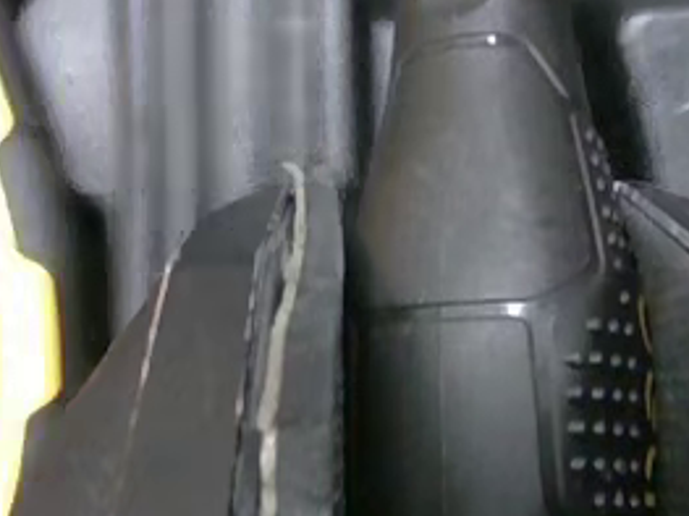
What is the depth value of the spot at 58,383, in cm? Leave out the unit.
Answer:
10.8
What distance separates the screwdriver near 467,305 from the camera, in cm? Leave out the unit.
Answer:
7.8
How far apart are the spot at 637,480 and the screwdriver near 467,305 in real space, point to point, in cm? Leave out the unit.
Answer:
1.9
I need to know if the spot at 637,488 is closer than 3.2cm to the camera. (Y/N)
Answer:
N
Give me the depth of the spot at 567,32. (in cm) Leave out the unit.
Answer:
9.2
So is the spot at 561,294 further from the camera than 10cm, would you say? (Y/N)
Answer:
N
